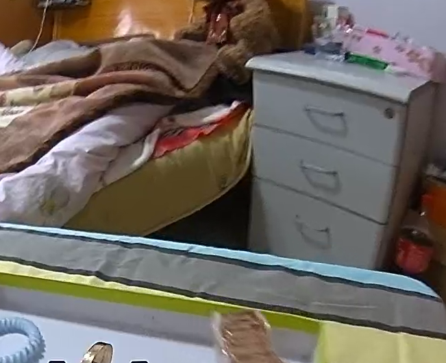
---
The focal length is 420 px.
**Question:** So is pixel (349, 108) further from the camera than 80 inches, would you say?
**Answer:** No.

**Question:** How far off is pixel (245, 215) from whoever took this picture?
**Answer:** Around 48.7 inches.

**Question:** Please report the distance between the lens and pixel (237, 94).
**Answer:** Around 45.4 inches.

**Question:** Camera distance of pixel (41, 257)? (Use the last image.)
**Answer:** Around 14.4 inches.

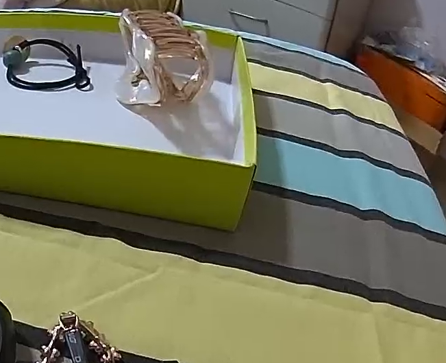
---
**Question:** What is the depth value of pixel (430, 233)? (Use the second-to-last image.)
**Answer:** Around 40.1 inches.

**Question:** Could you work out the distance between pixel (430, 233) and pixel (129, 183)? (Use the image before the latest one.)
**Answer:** Around 30.5 inches.

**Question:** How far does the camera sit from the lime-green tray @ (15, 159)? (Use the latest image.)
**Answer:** Around 5.9 inches.

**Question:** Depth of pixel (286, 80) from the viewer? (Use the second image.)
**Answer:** Around 12.2 inches.

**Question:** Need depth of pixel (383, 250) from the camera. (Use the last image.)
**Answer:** Around 7.4 inches.

